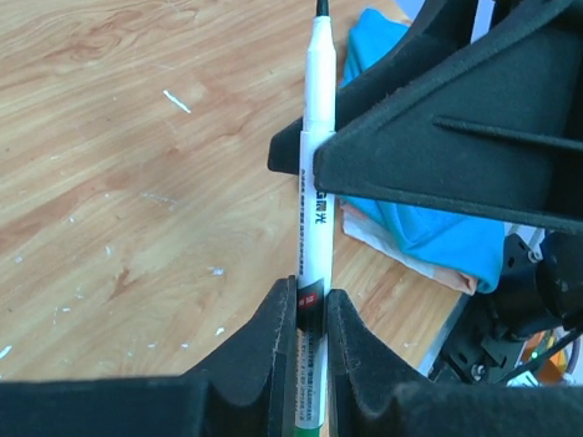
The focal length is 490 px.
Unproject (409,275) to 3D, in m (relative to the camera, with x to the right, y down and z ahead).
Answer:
(0.108, 0.052, 0.439)

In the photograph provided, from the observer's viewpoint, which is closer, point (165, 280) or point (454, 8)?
point (454, 8)

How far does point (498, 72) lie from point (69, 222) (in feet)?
0.90

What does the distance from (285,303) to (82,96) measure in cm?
29.9

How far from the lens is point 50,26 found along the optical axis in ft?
1.22

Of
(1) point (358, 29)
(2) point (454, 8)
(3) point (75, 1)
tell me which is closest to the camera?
(2) point (454, 8)

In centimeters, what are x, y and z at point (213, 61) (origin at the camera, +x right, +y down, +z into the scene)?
(-6.8, -13.8, 43.5)

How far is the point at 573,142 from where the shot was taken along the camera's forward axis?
13.2 cm

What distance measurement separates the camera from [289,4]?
522 millimetres

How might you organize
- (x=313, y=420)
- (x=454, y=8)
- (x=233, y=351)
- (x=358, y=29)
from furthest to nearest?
1. (x=358, y=29)
2. (x=454, y=8)
3. (x=313, y=420)
4. (x=233, y=351)

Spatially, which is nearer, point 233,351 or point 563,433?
point 563,433

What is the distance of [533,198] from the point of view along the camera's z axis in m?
0.14

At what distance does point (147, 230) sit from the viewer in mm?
338

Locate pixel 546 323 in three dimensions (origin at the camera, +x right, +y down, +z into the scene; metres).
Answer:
(0.226, 0.093, 0.416)

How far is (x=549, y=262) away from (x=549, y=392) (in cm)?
41.2

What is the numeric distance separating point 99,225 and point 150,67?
0.481ft

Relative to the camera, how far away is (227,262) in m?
0.36

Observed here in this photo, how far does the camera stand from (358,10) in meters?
0.58

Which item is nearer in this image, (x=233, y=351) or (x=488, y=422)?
(x=488, y=422)

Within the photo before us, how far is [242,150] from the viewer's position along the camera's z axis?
1.340 feet

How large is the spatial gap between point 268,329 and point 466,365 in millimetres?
364

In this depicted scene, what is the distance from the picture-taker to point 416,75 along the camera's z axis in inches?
7.15

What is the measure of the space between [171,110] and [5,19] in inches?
4.97
